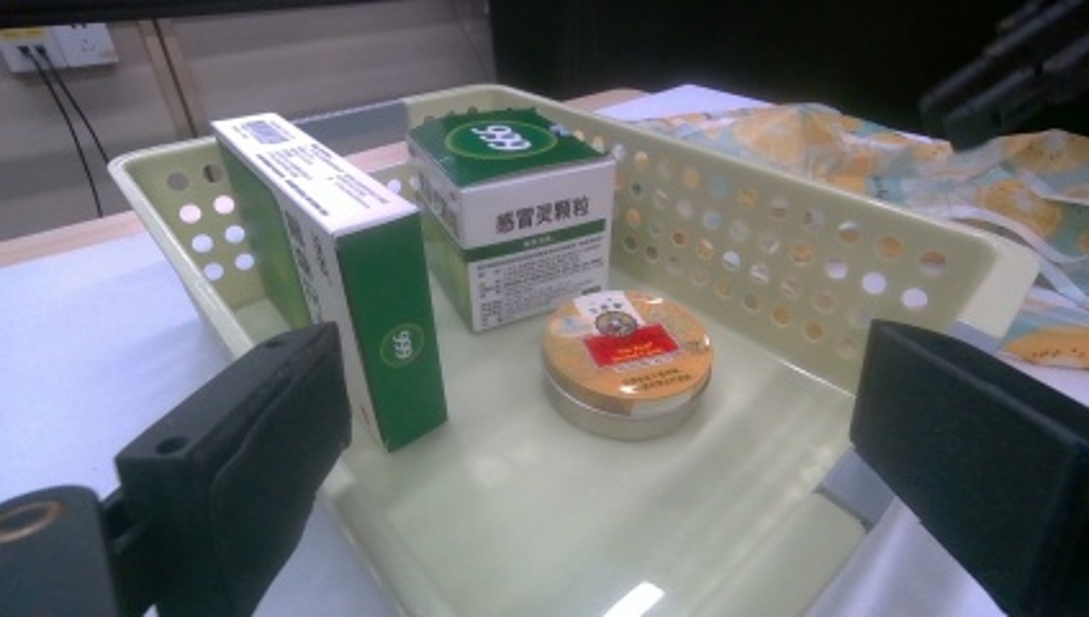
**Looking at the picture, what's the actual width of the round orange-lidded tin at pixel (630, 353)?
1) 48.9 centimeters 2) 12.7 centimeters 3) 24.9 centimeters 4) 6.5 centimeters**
4)

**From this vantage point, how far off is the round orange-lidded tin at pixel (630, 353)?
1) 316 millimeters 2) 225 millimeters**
2)

